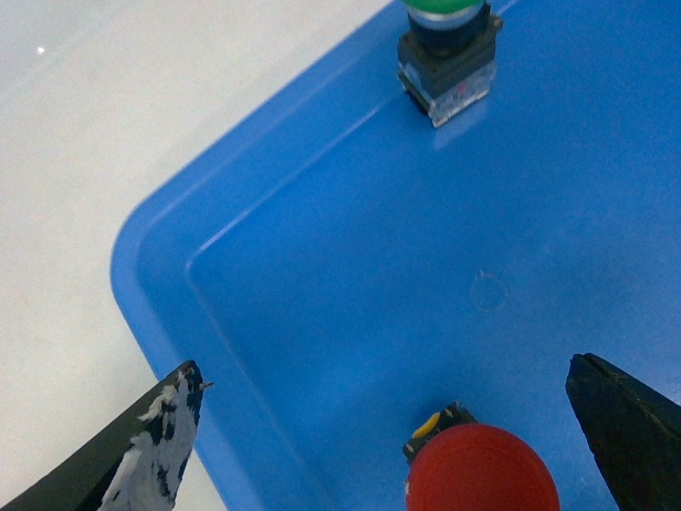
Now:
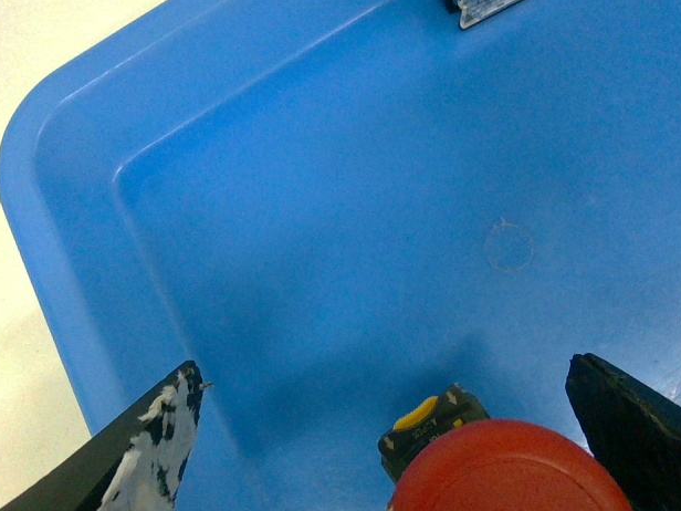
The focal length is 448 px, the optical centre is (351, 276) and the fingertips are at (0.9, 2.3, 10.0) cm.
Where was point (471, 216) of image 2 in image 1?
[458, 271]
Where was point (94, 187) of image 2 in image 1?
[175, 280]
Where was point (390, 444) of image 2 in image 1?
[411, 448]
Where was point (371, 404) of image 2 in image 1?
[397, 422]
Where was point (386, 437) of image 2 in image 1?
[407, 444]
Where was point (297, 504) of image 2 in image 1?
[352, 503]
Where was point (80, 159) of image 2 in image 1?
[163, 261]
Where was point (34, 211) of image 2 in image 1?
[140, 305]
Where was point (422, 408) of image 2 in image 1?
[431, 421]
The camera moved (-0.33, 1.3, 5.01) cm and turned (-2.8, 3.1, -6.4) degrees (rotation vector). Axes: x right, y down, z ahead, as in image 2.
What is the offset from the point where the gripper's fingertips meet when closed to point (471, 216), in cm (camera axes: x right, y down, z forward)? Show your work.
Match in image 1: (458, 271)
Lens distortion: small
Without the rotation = (458, 271) rotated by (2.8, -3.1, 6.4) degrees = (434, 260)
Disparity in y = 260 − 216 = 44 px
Pixels from centre = 260 − 276 = -16 px
Depth = (focal length × move down − pixels from centre × move ahead) / disparity = (448 × 1.3 − (-16) × 5.01) / 44 = (582.4 − (-80.16)) / 44 = 662.56 / 44 = 15.1 cm
Right of the camera = (x − centre x) × depth / focal length = (471 − 351) × 15.1 / 448 = 4.0 cm
Down from the camera = (y − centre y) × depth / focal length = (216 − 276) × 15.1 / 448 = -2.0 cm
Offset = (right, down, depth) − fingertips = (4.0, -2.0, 15.1) − (0.9, 2.3, 10.0) = (3.1, -4.3, 5.1) cm
Between the fingers? no
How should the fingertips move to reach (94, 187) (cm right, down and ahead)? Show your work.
Match in image 1: (175, 280)
Lens distortion: small
Without the rotation = (175, 280) rotated by (2.8, -3.1, 6.4) degrees = (148, 236)
Disparity in x = 148 − 94 = 54 px
Pixels from centre = 148 − 351 = -203 px
Depth = (focal length × move right − pixels from centre × move ahead) / disparity = (448 × (-0.33) − (-203) × 5.01) / 54 = (-147.84 − (-1017.03)) / 54 = 869.19 / 54 = 16.1 cm
Right of the camera = (x − centre x) × depth / focal length = (94 − 351) × 16.1 / 448 = -9.2 cm
Down from the camera = (y − centre y) × depth / focal length = (187 − 276) × 16.1 / 448 = -3.2 cm
Offset = (right, down, depth) − fingertips = (-9.2, -3.2, 16.1) − (0.9, 2.3, 10.0) = (-10.1, -5.5, 6.1) cm
Between the fingers? no
